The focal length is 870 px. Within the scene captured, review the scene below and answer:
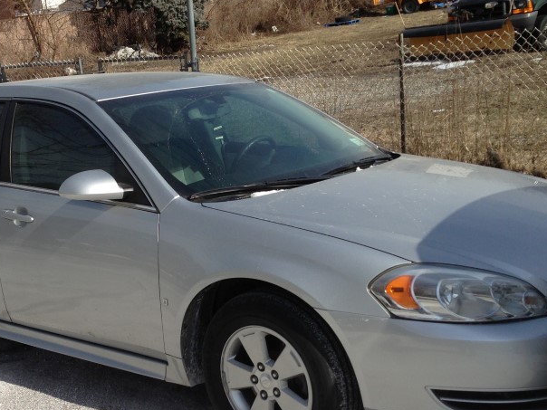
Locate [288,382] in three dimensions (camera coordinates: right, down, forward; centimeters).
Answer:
(6, 74, 362)

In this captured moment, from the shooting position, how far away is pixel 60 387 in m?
4.70

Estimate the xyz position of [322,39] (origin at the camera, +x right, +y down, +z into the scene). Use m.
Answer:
(1.56, -5.29, 28.32)

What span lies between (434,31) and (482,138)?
890 cm

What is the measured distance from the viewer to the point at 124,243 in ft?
13.0

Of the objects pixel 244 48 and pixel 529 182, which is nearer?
pixel 529 182

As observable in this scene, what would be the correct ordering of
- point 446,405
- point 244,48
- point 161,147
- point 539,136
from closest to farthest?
point 446,405 → point 161,147 → point 539,136 → point 244,48

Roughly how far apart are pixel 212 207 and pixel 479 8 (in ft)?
45.8

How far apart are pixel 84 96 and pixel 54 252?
822 mm

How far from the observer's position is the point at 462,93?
985 centimetres

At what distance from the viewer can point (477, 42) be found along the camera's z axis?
15.7m

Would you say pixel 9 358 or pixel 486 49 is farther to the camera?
pixel 486 49

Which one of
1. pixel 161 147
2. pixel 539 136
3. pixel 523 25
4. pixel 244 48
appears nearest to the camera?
pixel 161 147

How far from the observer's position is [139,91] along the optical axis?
4.59 m

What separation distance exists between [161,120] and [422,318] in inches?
70.1

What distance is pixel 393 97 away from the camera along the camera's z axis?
1285cm

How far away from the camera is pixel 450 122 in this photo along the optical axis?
8.39 m

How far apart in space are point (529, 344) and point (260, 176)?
1519mm

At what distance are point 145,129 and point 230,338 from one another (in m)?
1.18

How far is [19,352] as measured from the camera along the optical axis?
527cm

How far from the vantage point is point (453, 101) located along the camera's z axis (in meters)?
7.99

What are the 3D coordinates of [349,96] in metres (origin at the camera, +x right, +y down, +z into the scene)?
(1.06, -1.53, 12.53)
